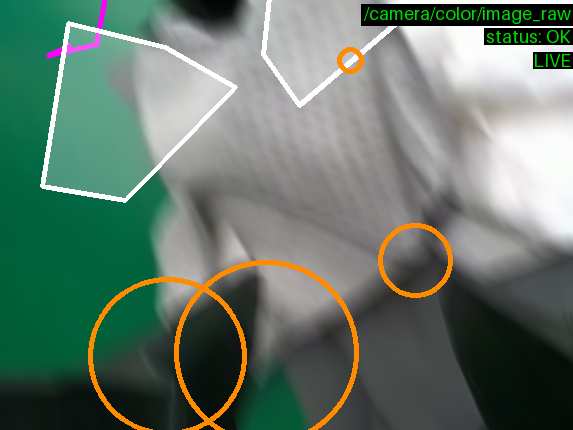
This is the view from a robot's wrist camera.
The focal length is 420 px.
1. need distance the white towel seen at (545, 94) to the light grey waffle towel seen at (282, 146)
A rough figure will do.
0.10 m
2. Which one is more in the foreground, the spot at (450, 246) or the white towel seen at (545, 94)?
the white towel seen at (545, 94)
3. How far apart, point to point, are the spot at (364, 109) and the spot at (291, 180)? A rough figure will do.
0.04 m
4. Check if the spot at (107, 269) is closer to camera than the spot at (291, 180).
no
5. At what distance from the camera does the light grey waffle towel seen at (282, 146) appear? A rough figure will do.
0.18 m
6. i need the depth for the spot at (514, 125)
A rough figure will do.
0.16 m
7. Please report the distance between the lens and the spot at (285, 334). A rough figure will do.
0.21 m
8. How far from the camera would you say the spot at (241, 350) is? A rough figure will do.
0.09 m
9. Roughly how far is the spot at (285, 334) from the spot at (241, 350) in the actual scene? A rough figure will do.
0.13 m
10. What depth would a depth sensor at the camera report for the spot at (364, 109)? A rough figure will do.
0.16 m
